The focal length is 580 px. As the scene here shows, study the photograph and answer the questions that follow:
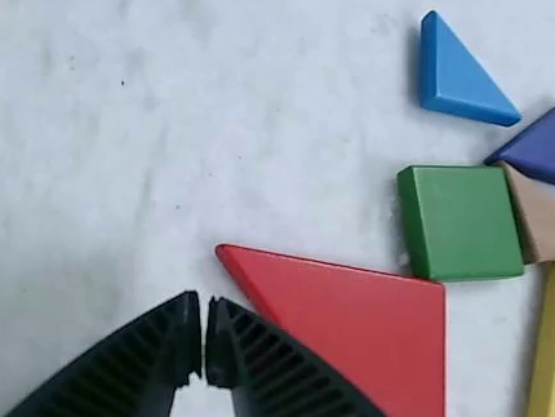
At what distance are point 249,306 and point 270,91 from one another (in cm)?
6.8

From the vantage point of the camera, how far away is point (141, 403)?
93mm

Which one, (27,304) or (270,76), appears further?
(270,76)

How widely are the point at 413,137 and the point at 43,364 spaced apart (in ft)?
0.436

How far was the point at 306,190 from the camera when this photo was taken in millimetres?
178

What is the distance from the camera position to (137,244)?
0.155 metres

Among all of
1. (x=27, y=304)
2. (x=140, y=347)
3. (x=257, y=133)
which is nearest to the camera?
(x=140, y=347)

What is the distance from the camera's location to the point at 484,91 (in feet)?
0.667

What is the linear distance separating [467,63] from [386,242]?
6.9 cm

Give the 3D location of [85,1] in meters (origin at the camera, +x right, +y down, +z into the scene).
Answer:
(-0.056, -0.060, 0.168)

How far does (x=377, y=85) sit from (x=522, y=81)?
61 millimetres

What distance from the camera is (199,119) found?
171mm

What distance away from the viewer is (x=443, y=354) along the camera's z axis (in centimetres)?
17.1

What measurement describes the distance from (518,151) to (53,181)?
0.148 m

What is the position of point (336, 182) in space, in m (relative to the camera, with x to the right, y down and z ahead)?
(0.018, -0.008, 0.182)

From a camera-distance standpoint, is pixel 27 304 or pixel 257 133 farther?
pixel 257 133

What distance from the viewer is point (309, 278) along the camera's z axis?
16.2 cm

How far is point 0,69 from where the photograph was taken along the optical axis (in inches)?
6.07

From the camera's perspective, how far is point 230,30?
0.183 meters

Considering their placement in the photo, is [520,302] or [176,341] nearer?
[176,341]

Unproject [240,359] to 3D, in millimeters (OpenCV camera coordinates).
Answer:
(-7, 28, 105)

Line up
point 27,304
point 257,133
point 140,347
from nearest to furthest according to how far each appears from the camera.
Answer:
point 140,347, point 27,304, point 257,133

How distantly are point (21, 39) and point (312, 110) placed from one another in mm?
88
